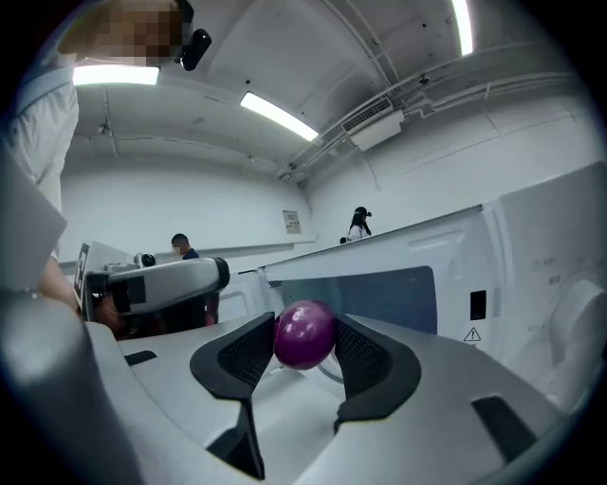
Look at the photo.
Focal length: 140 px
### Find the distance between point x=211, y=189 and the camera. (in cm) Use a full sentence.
In this image, the depth of point x=211, y=189 is roughly 211.6 cm.

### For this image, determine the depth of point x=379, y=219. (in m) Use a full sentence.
The depth of point x=379, y=219 is 2.542 m.

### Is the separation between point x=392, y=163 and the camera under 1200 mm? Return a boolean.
False

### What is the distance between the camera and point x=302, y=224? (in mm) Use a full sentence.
The distance from the camera to point x=302, y=224 is 3389 mm.

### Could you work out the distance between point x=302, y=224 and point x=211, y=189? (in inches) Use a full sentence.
The distance of point x=302, y=224 from point x=211, y=189 is about 80.9 in.

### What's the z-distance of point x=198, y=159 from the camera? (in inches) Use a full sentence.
The distance between the lens and point x=198, y=159 is 79.1 in.

